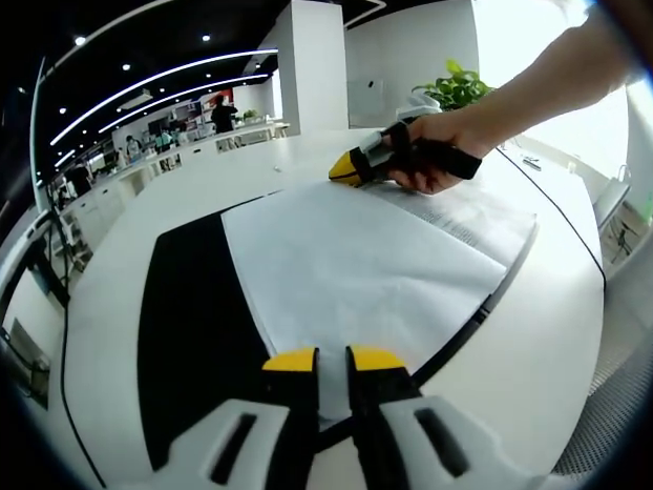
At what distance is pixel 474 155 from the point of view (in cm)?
20.3

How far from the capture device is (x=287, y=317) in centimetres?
14.5

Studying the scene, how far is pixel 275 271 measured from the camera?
185 millimetres

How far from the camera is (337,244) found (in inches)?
8.10

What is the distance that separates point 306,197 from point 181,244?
0.597 feet

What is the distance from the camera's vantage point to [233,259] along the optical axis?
20.6 cm

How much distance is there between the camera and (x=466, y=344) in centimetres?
11.4

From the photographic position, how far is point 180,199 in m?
0.394

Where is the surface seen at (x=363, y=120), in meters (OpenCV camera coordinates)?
(0.591, -2.010, 3.136)

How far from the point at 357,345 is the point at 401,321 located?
1.30 inches

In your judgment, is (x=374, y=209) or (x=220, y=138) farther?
(x=220, y=138)

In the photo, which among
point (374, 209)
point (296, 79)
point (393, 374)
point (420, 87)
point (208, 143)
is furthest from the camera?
point (296, 79)

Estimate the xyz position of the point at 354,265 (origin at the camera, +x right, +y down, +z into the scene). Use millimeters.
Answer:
(23, 17, 180)

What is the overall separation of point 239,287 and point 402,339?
13.2 centimetres

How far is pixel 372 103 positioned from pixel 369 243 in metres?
3.475

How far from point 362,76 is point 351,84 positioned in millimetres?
291

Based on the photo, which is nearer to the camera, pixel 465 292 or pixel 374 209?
pixel 465 292

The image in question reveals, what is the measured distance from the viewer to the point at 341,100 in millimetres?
2587

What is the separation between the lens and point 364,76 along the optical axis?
8.836 ft

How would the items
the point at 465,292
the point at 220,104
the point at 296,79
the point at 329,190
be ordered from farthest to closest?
the point at 220,104 > the point at 296,79 > the point at 329,190 > the point at 465,292

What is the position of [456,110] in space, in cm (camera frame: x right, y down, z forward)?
(15.3, -16.0, 19.3)

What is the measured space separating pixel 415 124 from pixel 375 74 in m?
3.397

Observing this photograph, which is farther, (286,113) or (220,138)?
(286,113)
